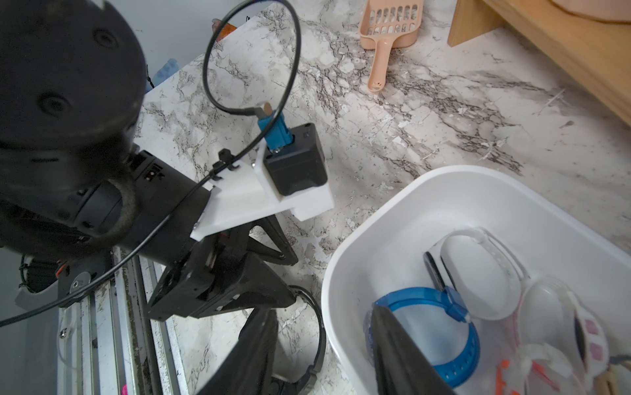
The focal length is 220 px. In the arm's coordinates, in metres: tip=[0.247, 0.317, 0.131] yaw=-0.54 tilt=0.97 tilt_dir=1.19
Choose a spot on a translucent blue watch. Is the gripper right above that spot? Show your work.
Translucent blue watch: at (426, 328)
Going straight down, the gripper lands at: (338, 322)
Gap right in the picture ≈ 0.065 m
Gap up in the picture ≈ -0.003 m
Picture right, in the arm's axes = (cos(yaw), sin(yaw)) = (cos(-0.54), sin(-0.54)) = (0.858, -0.514)
Picture up, in the arm's axes = (-sin(yaw), cos(yaw)) = (0.514, 0.858)
Move = gap right × picture right + gap up × picture up = 0.065 × (0.858, -0.514) + (-0.003) × (0.514, 0.858) = (0.054, -0.036) m
Goal = tip + move = (0.247, 0.317) + (0.054, -0.036) = (0.301, 0.281) m
Distance to move = √(0.054² + (-0.036)²) = 0.065 m
Lined up (within 0.02 m)? 0.065 ≥ 0.02, so no
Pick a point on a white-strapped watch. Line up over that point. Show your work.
White-strapped watch: at (478, 270)
Going straight down, the gripper lands at: (338, 322)
Gap right in the picture ≈ 0.112 m
Gap up in the picture ≈ 0.037 m
Picture right, in the arm's axes = (cos(yaw), sin(yaw)) = (cos(-0.54), sin(-0.54)) = (0.858, -0.514)
Picture up, in the arm's axes = (-sin(yaw), cos(yaw)) = (0.514, 0.858)
Move = gap right × picture right + gap up × picture up = 0.112 × (0.858, -0.514) + 0.037 × (0.514, 0.858) = (0.115, -0.026) m
Goal = tip + move = (0.247, 0.317) + (0.115, -0.026) = (0.362, 0.291) m
Distance to move = √(0.115² + (-0.026)²) = 0.118 m
Lined up already (within 0.02 m)? 0.118 ≥ 0.02, so no
